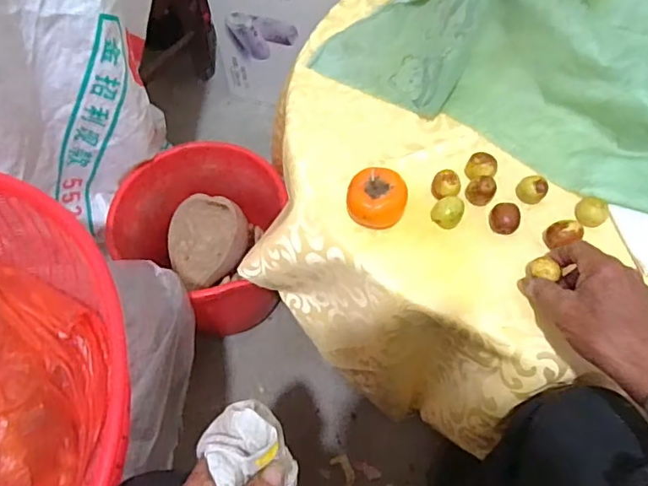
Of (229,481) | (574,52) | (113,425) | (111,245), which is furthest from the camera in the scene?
(111,245)

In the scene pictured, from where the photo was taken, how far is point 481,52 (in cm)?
62.3

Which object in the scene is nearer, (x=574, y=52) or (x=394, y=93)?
(x=574, y=52)

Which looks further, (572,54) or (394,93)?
(394,93)

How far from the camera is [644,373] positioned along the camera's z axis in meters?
0.383

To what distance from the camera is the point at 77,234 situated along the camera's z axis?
0.489m

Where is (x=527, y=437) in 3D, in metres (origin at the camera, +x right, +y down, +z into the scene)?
(0.179, 0.171, 0.473)

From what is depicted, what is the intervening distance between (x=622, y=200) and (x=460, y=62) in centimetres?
22.9

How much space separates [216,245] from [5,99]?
1.417 feet

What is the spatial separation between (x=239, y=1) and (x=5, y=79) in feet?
1.667

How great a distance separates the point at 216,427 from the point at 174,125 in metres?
0.914

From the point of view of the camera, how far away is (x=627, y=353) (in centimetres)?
39.3

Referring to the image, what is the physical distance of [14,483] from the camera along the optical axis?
0.471 metres

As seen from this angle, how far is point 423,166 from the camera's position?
572mm

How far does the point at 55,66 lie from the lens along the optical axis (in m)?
0.646

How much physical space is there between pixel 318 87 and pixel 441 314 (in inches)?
12.28

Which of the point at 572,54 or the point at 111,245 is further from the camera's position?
the point at 111,245

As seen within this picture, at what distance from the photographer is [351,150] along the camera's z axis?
0.591 metres

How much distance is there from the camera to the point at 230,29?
104.3 centimetres

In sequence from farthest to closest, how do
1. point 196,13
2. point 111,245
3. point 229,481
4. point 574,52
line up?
point 196,13, point 111,245, point 574,52, point 229,481

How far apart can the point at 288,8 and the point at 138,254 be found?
517 mm

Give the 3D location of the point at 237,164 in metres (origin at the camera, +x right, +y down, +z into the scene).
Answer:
(-0.137, -0.126, 0.830)

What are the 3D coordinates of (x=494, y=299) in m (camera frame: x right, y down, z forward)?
(0.165, 0.055, 0.515)
